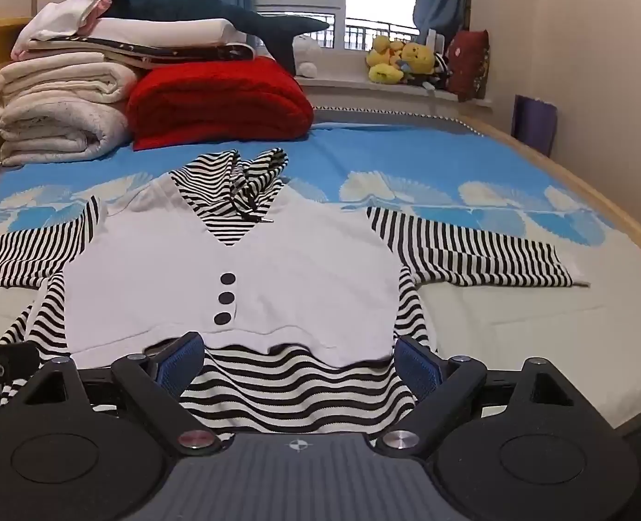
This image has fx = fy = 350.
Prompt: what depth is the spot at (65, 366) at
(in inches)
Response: About 2.8 inches

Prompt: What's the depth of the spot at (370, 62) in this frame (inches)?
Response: About 59.4 inches

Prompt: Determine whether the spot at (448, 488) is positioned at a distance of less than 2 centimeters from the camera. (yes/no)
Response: No

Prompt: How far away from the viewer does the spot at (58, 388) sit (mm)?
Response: About 68 millimeters

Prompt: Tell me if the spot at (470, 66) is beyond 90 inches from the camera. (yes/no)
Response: No

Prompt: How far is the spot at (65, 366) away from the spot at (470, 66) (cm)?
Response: About 181.5 centimeters

